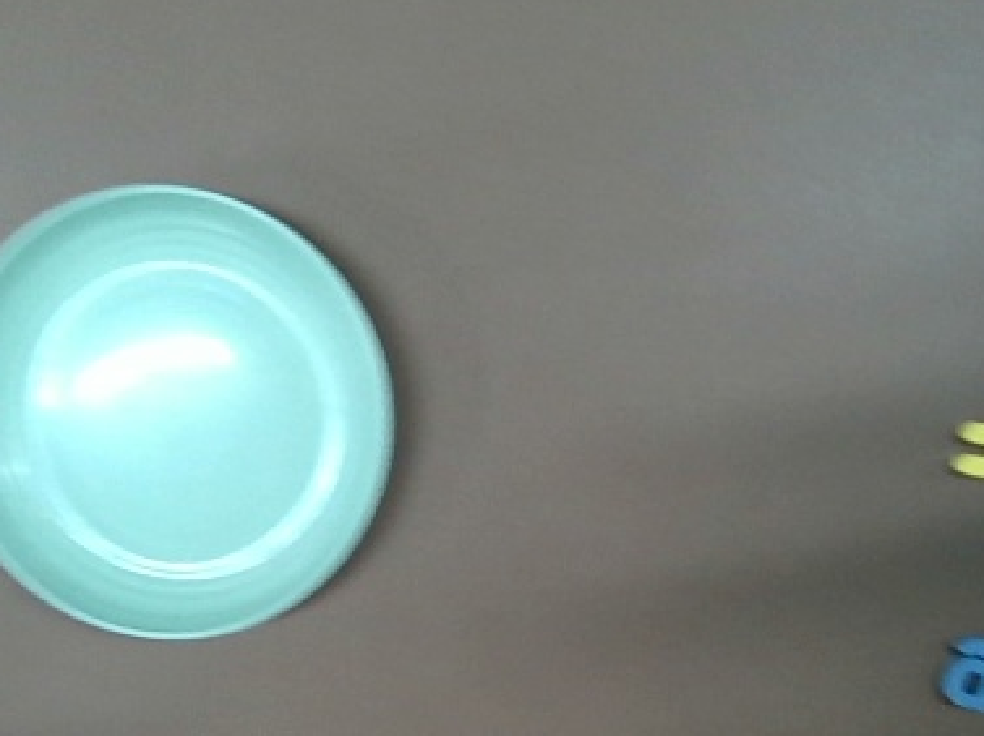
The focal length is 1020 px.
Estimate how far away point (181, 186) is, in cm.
45.3
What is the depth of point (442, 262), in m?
0.45
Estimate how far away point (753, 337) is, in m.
0.45
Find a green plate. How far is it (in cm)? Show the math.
Location: (165, 400)
Edge pixels: (165, 186), (165, 635)
Size in the image = 635 - 186 = 449 px
Physical size ≈ 19.7 cm
Depth = focal length · physical size / size in the image = 1020 · 19.7 / 449 = 44.8 cm
